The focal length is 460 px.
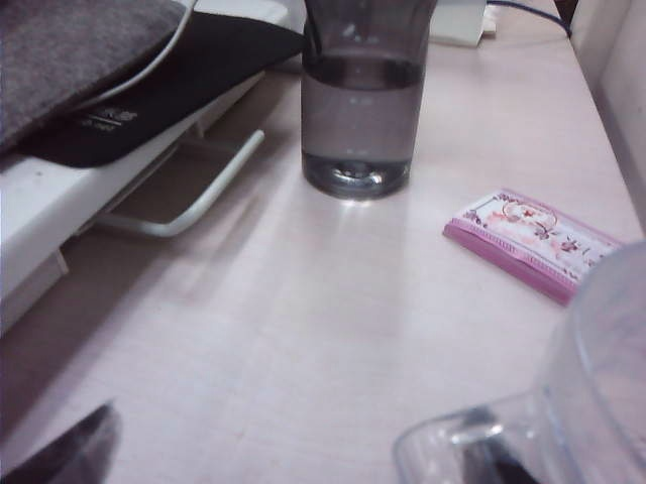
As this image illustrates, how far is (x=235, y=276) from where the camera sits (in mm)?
224

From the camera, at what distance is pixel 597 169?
12.27 inches

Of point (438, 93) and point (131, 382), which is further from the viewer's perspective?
point (438, 93)

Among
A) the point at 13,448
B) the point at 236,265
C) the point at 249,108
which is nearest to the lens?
the point at 13,448

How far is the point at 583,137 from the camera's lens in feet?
1.14

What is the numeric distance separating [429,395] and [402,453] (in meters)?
0.03

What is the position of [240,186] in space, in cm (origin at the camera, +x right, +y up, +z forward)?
(-5.6, 3.6, 28.4)

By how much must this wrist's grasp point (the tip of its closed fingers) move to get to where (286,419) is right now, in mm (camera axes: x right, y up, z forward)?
(-7, -27, 73)

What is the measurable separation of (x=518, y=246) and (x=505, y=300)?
3.2cm

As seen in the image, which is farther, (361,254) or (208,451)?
(361,254)

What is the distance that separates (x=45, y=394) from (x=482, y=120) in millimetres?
336

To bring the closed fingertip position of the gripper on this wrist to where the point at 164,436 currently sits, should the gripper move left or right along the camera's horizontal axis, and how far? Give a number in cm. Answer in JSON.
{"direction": "left", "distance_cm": 5.0}

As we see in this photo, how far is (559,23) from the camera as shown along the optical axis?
22.60 inches

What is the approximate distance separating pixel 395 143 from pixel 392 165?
0.01 meters

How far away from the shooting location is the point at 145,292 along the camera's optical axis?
0.21m

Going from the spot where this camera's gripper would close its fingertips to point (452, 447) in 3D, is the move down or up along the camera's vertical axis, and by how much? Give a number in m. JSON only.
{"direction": "down", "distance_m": 0.033}

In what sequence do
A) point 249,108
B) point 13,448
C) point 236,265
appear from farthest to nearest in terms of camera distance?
point 249,108 → point 236,265 → point 13,448

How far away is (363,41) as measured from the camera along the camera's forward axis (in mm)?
227

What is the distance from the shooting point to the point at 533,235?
23.8 cm

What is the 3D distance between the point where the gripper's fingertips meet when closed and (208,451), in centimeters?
8.0

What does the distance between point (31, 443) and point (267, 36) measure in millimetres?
260

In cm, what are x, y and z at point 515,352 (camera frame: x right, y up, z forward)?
(7.7, -4.6, 19.4)

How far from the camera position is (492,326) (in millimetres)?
204

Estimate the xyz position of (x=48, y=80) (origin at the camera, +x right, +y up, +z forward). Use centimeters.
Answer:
(-12.7, 7.4, 20.7)

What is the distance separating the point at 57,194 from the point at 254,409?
110mm

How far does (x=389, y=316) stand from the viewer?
207mm

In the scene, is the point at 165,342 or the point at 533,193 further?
the point at 533,193
